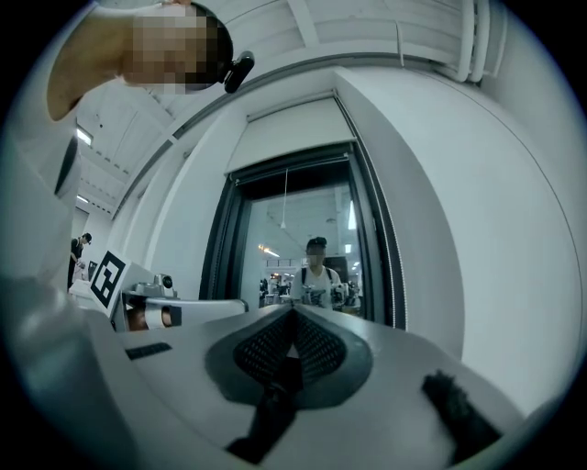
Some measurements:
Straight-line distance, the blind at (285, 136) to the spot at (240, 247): 70 cm.
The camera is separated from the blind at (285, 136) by 70 cm.
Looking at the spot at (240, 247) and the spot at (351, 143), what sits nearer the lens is the spot at (351, 143).
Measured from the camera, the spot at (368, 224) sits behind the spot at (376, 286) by 7 cm.
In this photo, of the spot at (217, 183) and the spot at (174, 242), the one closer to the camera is the spot at (174, 242).
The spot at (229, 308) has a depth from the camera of 12 cm.
